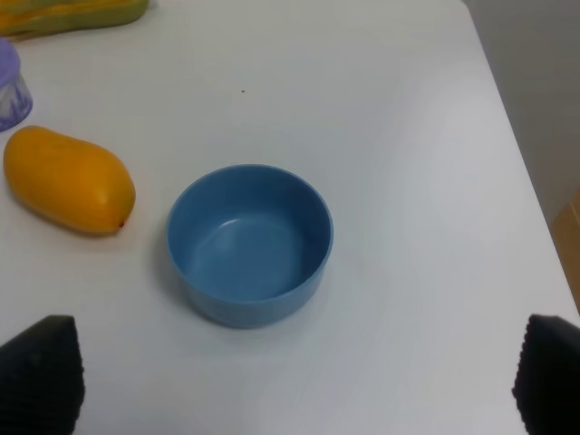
### Where in the image can you see the empty bowl?
column 249, row 243

### Give me the depth of the spot at pixel column 102, row 184. Measure in cm.
40.4

